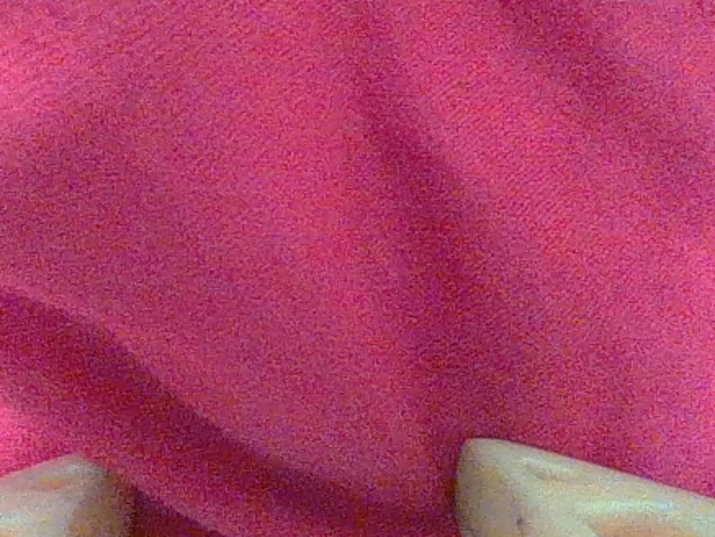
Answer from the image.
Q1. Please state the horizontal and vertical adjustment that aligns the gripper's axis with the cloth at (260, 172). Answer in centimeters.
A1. left by 0.5cm, up by 4.4cm

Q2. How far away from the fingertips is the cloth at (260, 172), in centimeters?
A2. 4.5cm

